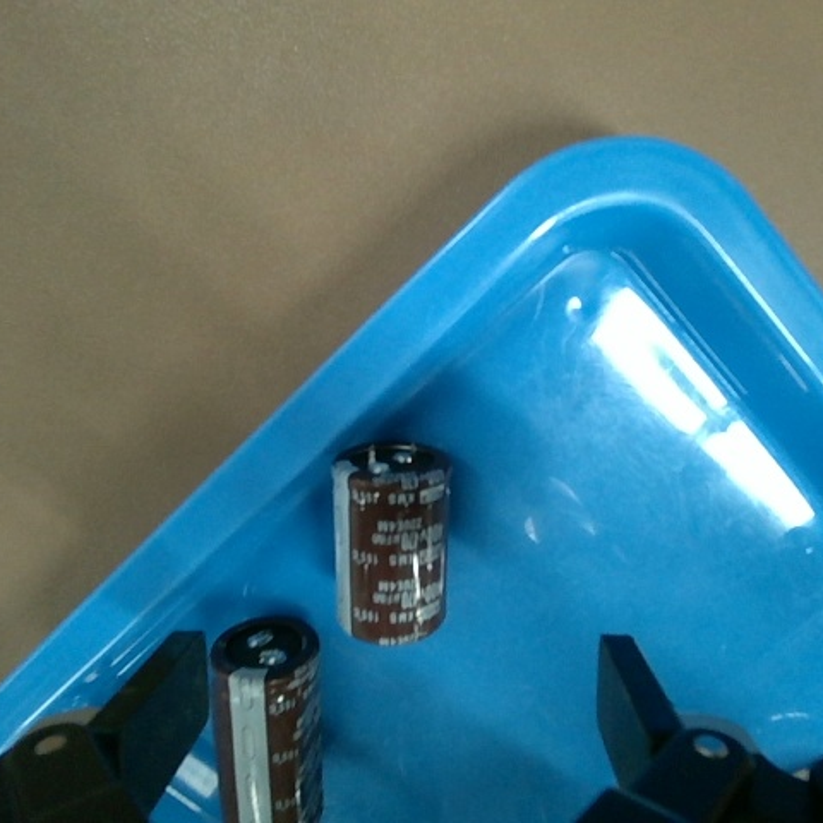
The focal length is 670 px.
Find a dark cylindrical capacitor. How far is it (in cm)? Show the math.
Position in the image: (391, 487)
Opposite edges: (391, 444), (391, 643)
Span in the image = 643 - 444 = 199 px
Physical span ≈ 5.0 cm
Depth = focal length * physical span / span in the image = 670 * 5.0 / 199 = 16.8 cm
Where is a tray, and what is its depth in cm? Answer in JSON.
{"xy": [696, 472], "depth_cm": 18.5}
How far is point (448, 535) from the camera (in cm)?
17.1
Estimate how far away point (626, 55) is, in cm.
15.8
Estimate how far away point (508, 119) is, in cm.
16.2
